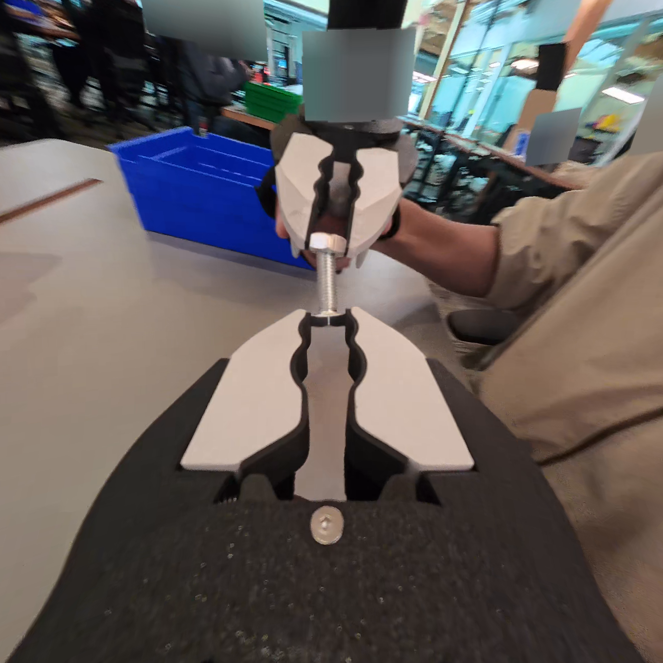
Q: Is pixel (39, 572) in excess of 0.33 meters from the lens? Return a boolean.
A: False
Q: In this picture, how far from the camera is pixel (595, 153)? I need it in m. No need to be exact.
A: 2.31
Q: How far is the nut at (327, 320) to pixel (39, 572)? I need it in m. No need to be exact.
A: 0.20
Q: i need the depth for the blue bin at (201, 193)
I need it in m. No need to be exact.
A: 0.35
